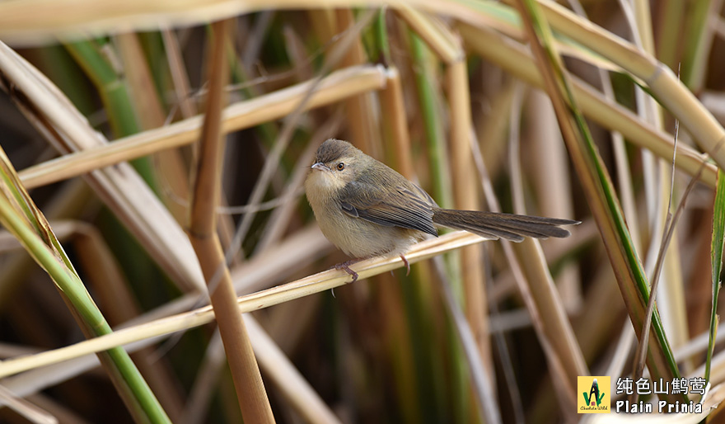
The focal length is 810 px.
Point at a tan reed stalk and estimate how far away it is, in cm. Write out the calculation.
Pixel: (194, 124)
Opposite edges: (23, 179), (384, 73)
Apparent size = √((384 - 23)² + (179 - 73)²) = 376 px
Real size ≈ 14.0 cm
Depth = focal length × real size / apparent size = 810 × 14.0 / 376 = 30.2 cm
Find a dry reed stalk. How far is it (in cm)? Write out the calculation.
Pixel: (468, 202)
Opposite edges: (460, 51), (490, 383)
Apparent size = √((490 - 460)² + (383 - 51)²) = 333 px
Real size ≈ 14.7 cm
Depth = focal length × real size / apparent size = 810 × 14.7 / 333 = 35.8 cm
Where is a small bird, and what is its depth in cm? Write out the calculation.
Pixel: (394, 208)
Opposite edges: (305, 188), (567, 235)
Apparent size = √((567 - 305)² + (235 - 188)²) = 266 px
Real size ≈ 10.8 cm
Depth = focal length × real size / apparent size = 810 × 10.8 / 266 = 32.9 cm
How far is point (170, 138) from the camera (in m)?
0.298
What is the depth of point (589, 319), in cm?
43.1
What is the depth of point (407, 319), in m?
0.393
